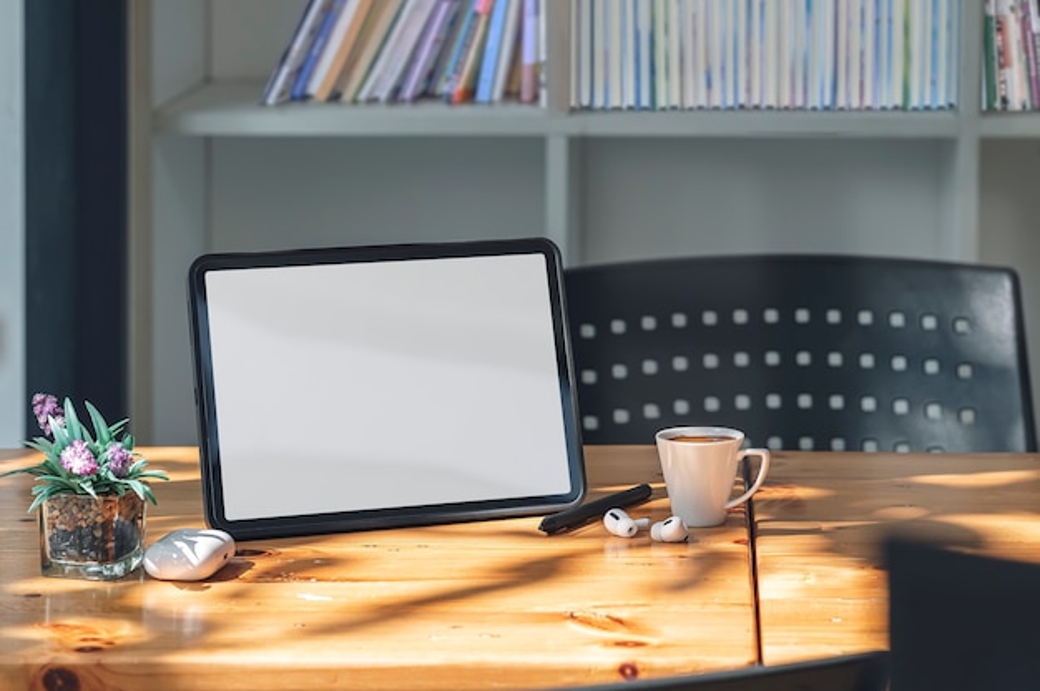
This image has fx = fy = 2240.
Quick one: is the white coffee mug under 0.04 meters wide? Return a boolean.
False
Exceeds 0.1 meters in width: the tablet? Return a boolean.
True
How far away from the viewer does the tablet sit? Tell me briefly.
Estimated at 1.56 meters.
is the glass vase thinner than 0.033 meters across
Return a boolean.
False
